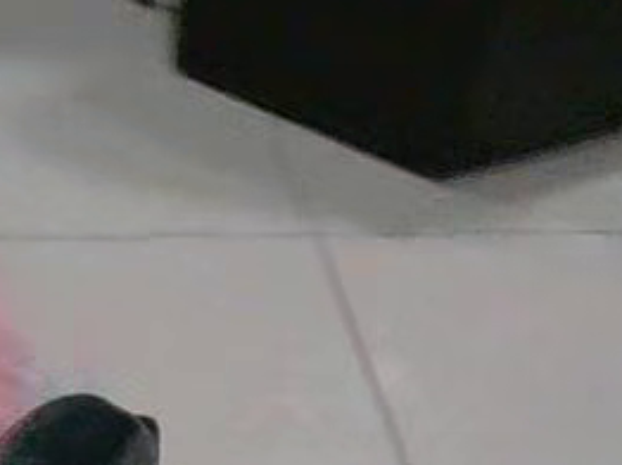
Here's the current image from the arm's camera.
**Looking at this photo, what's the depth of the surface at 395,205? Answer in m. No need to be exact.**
around 1.04 metres

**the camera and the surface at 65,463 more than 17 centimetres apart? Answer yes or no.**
no

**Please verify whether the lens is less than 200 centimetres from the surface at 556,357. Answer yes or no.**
yes

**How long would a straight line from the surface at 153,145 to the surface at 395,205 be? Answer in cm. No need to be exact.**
around 26 centimetres

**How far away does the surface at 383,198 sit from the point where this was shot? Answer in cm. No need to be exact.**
around 104 centimetres

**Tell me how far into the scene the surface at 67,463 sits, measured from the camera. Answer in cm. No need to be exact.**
around 8 centimetres

